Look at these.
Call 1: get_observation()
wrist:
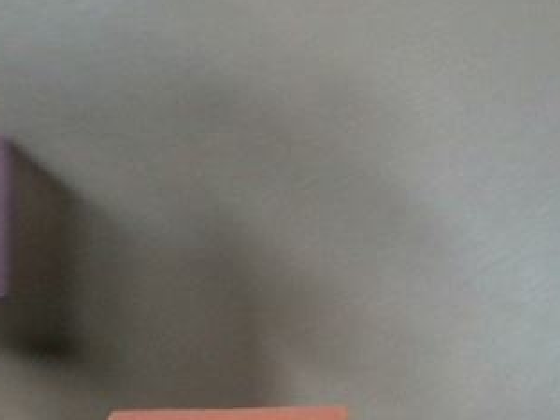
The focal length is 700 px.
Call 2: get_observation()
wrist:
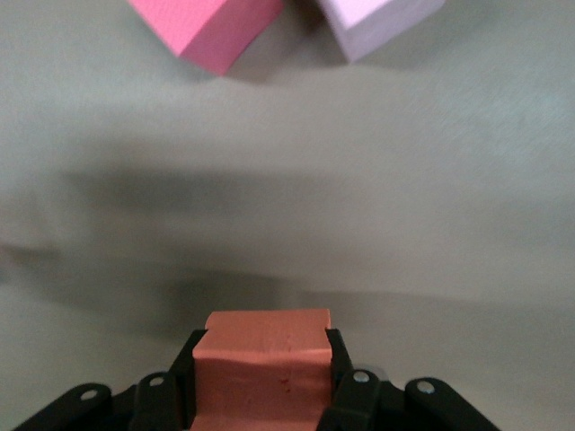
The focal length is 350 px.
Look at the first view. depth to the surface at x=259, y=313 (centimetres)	24.3
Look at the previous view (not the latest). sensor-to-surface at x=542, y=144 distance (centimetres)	23.1
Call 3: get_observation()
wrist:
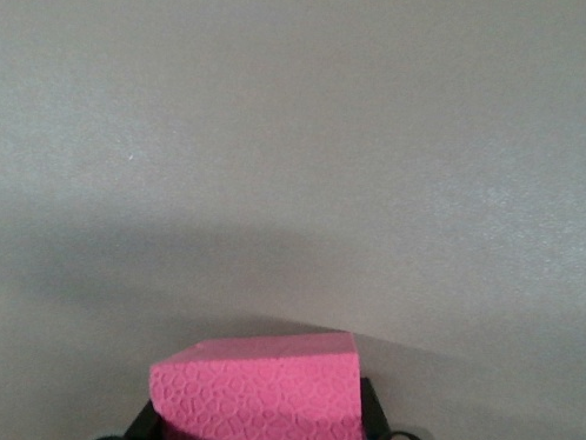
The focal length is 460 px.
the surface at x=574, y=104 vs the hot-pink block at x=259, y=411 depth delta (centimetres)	5.6
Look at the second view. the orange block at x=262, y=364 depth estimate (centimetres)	13.0
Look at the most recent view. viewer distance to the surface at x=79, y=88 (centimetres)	20.2
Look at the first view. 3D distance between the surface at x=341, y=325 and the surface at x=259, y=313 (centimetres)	2.9
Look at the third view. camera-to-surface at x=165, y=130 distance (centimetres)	19.7
